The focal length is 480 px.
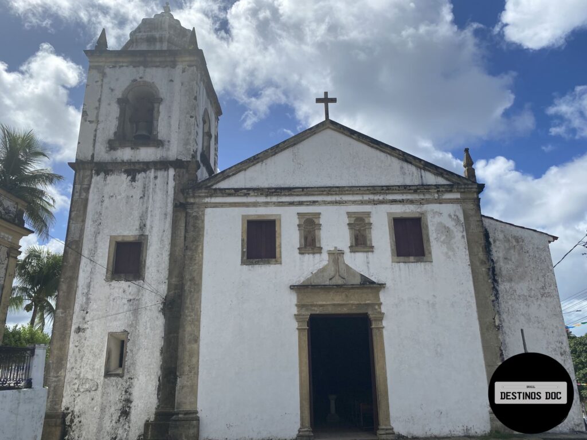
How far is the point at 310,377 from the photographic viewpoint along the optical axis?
1183cm

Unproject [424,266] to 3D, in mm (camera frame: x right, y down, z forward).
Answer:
(3435, 1225, 12547)

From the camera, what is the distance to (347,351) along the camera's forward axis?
1672 centimetres

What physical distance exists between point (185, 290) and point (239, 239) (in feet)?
6.37

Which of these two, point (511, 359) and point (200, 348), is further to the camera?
point (200, 348)

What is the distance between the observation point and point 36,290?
20.3 meters

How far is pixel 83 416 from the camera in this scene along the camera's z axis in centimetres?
1165

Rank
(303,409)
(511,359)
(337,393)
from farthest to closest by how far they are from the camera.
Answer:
1. (337,393)
2. (303,409)
3. (511,359)

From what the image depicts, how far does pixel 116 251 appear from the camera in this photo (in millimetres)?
13062

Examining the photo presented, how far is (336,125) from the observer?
14.0m

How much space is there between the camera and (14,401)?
9.86 meters

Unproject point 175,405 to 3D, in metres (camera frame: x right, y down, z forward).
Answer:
(-2.85, 4.49, 11.54)

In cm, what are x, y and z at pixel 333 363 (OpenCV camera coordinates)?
(141, 500, 1667)

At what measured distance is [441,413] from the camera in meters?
11.4

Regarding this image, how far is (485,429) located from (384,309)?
3578 mm

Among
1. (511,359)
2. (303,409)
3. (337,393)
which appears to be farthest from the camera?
(337,393)

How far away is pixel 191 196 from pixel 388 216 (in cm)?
545

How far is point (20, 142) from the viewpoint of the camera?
17938mm

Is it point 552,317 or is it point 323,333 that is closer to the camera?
point 552,317

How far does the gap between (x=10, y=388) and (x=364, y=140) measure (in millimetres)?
10571

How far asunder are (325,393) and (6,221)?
35.9 feet

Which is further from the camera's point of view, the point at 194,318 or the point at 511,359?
the point at 194,318

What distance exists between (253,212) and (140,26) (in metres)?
8.22
